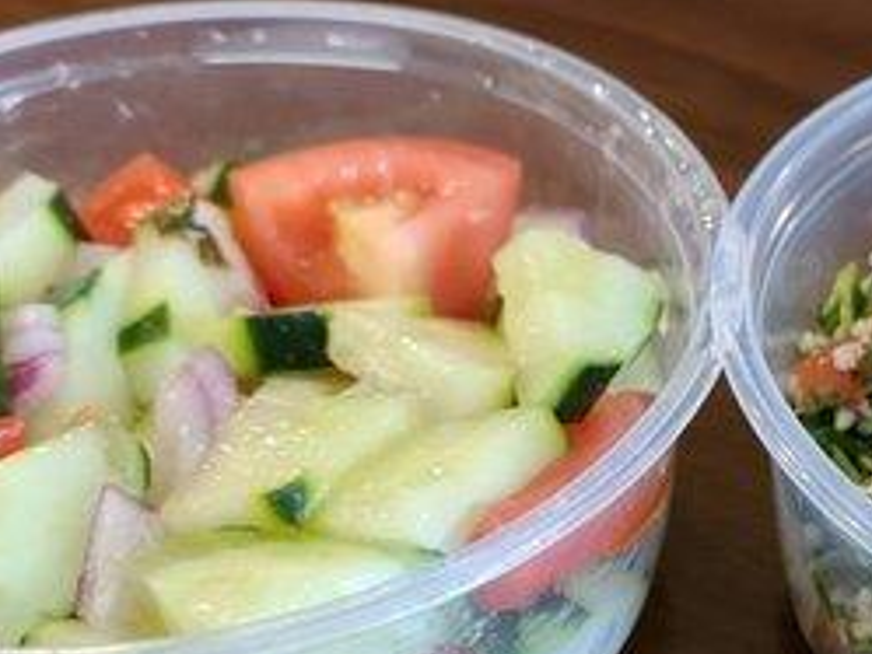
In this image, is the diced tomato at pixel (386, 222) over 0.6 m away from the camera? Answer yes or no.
no
